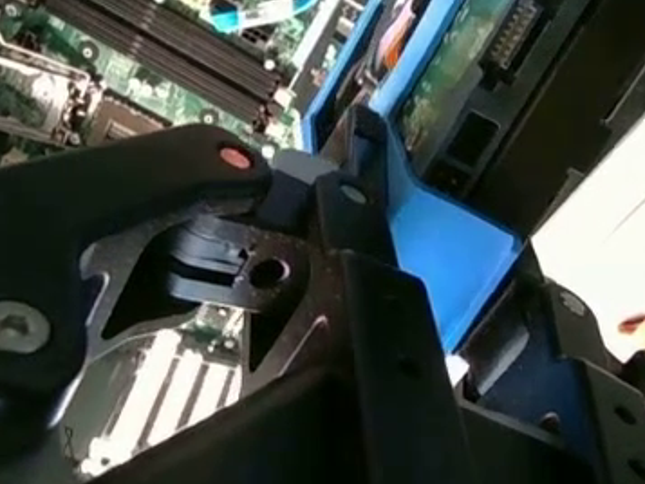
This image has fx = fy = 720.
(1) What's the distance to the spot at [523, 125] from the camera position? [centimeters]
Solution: 13.2 cm
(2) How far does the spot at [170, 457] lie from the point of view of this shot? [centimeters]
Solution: 6.8 cm
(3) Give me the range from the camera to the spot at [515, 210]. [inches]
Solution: 5.3 in
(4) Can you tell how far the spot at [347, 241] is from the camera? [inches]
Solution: 4.1 in
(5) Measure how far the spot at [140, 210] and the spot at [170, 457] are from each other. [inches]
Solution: 1.4 in
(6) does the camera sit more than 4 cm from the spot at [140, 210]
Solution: yes
